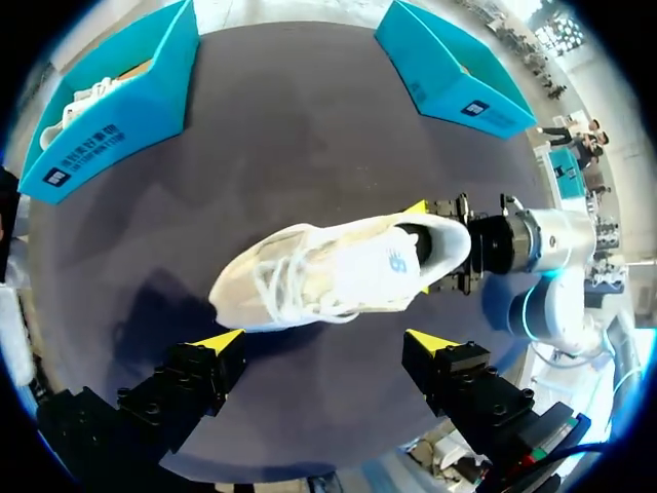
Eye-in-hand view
- Estimate depth: the spot at pixel 487,290. (in inches)
- roughly 13.7 inches
- Kindly provide the distance between the spot at pixel 217,331 and the spot at pixel 334,433. (in inches)
- roughly 9.9 inches
- How far from the spot at pixel 276,357 is the spot at pixel 225,346 in inches?
- roughly 7.8 inches
